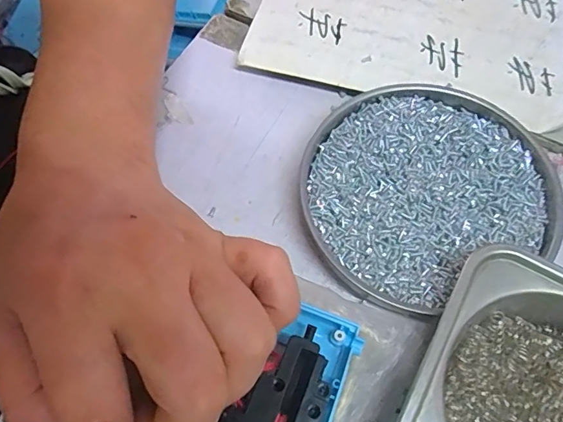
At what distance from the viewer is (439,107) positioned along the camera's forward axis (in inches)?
11.22

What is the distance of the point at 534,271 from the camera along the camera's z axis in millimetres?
219

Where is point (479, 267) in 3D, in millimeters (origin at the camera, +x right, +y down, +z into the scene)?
(92, 26, 220)

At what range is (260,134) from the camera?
29.8cm

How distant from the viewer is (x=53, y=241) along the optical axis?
0.151 meters

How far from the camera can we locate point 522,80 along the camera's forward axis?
31.0cm

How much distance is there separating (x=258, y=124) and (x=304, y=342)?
15.8 cm

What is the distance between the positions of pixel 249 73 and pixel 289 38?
0.121 ft

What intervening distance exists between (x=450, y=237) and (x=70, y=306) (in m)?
0.189

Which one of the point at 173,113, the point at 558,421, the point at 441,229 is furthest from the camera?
the point at 173,113

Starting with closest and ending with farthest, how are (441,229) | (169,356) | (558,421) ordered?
(169,356) < (558,421) < (441,229)

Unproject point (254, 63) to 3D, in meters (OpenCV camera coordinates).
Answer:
(-0.018, -0.096, 0.309)

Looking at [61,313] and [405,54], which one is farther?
[405,54]

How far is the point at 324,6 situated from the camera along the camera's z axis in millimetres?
337

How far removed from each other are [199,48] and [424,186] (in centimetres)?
18.2

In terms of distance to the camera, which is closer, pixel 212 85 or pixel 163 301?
pixel 163 301

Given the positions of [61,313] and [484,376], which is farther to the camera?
[484,376]

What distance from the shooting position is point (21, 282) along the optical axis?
0.145 meters

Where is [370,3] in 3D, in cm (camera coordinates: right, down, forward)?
(6.3, -14.7, 33.7)

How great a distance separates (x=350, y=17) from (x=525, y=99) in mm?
128

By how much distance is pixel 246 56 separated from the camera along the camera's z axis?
31.4 centimetres

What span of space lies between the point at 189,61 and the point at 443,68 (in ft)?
0.559

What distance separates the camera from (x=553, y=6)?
13.40 inches
